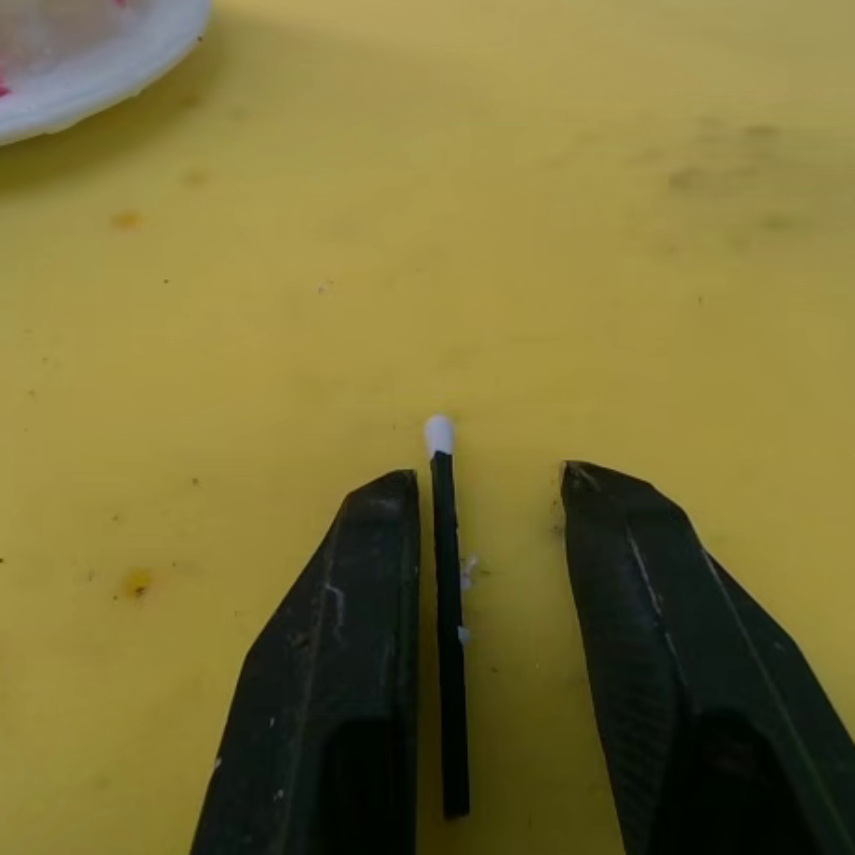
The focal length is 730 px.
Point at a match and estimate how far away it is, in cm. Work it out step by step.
Location: (447, 613)
Endpoints: (440, 414), (459, 816)
Size in pixels = √((459 − 440)² + (816 − 414)²) = 402 px
Actual size ≈ 5.4 cm
Distance = focal length × actual size ÷ size in pixels = 730 × 5.4 ÷ 402 = 9.8 cm
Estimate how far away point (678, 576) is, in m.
0.073
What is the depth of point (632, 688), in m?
0.070
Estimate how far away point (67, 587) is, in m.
0.094
